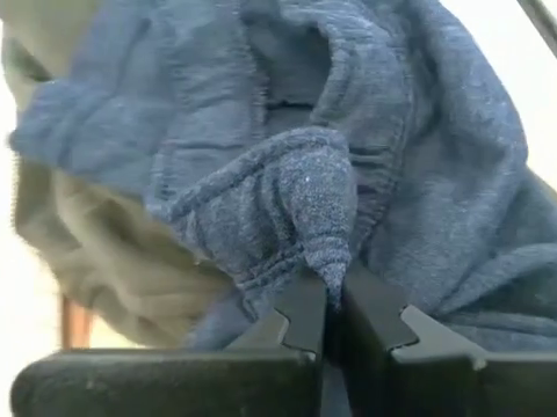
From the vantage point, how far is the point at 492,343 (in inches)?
4.34

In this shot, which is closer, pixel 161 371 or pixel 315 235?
pixel 161 371

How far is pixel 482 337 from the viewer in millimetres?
112

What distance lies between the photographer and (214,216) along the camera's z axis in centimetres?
11.1

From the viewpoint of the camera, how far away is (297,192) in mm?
101

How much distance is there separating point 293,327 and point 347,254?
37 millimetres

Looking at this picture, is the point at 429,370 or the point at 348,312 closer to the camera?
the point at 429,370

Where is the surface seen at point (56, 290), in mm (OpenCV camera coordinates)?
(-141, 52, 243)

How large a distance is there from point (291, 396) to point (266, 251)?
7.6cm

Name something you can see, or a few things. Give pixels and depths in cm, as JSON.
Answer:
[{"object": "navy garment", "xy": [322, 250], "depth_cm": 9.6}]

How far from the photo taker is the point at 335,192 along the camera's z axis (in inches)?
3.96

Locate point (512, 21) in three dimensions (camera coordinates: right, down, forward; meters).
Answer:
(0.187, -0.150, 0.290)

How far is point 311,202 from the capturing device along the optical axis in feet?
0.326

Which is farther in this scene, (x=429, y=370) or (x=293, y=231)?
(x=293, y=231)

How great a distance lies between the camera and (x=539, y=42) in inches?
10.92

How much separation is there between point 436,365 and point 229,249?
7.5 centimetres

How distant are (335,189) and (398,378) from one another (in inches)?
2.14

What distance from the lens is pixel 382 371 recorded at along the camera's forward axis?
6.3cm
